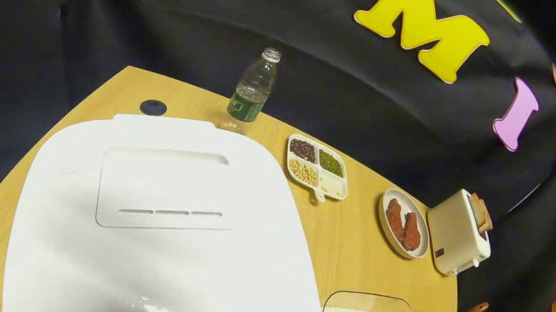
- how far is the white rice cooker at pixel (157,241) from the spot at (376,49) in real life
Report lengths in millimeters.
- Close to 674 millimeters.
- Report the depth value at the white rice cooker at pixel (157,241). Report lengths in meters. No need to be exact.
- 0.15 meters or so.
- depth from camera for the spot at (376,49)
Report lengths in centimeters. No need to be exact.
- Somewhere near 60 centimeters.
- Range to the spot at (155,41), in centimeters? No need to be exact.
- It's roughly 58 centimeters from the lens.
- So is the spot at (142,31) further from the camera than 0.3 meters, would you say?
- yes
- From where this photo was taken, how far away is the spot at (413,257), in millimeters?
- It's about 517 millimeters away.
